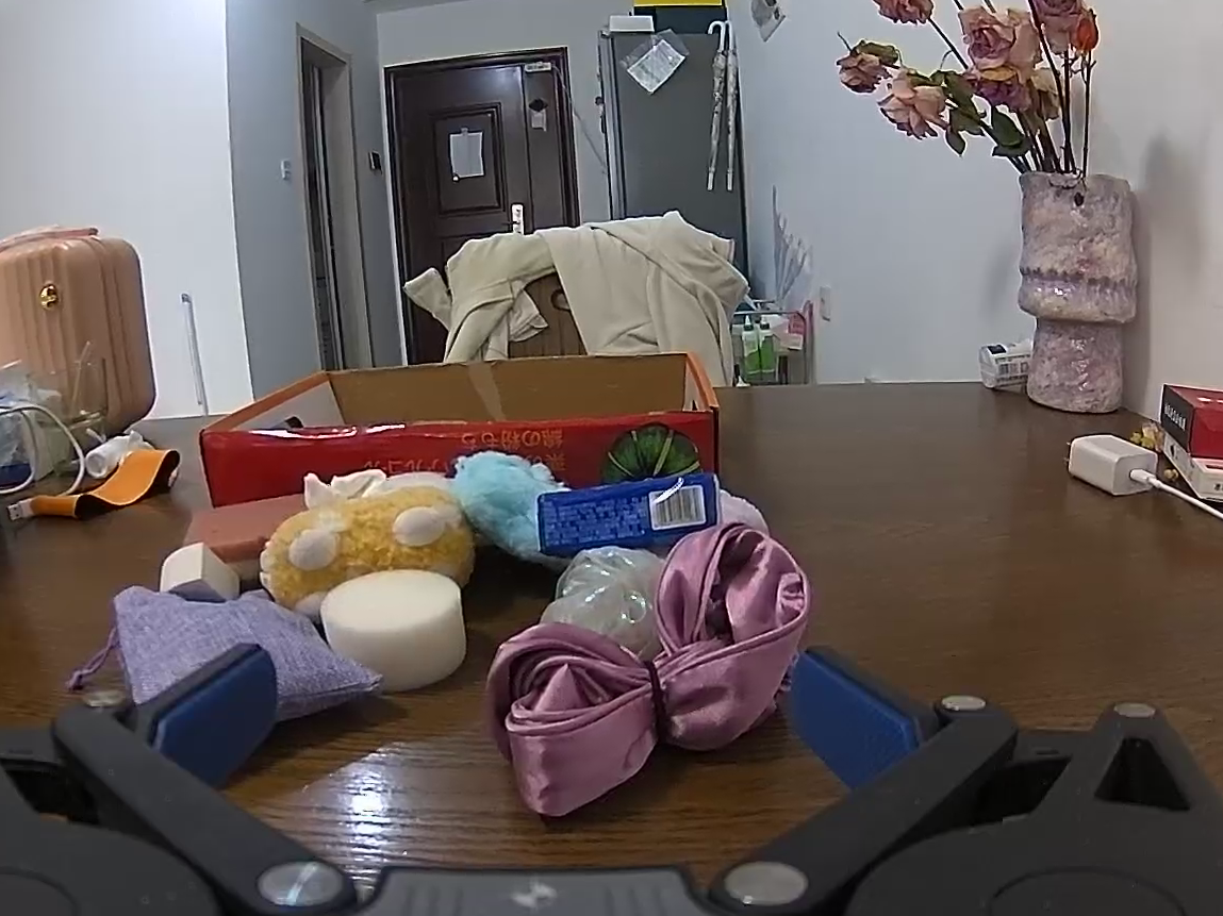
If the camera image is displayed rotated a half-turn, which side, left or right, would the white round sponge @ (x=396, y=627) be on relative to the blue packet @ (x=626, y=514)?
right
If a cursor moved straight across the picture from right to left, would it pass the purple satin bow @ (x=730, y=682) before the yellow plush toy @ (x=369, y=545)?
yes
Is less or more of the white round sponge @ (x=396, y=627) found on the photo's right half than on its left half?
less
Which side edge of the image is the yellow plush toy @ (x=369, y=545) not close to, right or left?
right
